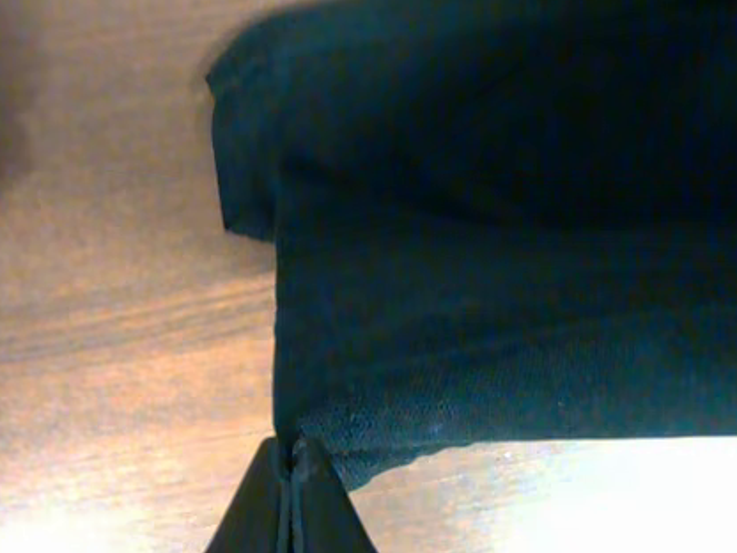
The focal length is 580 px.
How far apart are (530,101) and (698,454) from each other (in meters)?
0.243

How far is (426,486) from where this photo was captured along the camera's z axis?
0.361 meters

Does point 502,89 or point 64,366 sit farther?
point 502,89

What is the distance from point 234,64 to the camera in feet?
1.133

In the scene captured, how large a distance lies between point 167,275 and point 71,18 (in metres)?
0.172

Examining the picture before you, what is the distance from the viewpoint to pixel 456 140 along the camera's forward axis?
354 mm

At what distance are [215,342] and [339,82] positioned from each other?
17.7 centimetres

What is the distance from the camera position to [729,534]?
38.8cm

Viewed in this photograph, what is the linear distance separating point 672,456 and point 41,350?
395 mm

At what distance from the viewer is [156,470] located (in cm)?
33.8

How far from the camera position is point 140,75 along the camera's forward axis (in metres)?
0.340

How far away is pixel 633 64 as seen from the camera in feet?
1.204

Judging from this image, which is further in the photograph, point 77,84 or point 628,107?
point 628,107

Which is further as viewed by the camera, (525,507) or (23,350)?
(525,507)

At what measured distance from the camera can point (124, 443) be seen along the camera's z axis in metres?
0.335

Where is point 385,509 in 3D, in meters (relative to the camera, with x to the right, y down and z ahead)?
(0.009, 0.142, 0.357)

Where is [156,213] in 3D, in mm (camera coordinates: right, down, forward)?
(-130, -39, 340)

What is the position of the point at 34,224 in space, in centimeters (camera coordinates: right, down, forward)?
(-20.5, -3.2, 32.9)

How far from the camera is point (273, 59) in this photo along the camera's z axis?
34.8 cm

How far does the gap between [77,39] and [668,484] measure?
1.513 feet

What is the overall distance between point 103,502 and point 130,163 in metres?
0.207
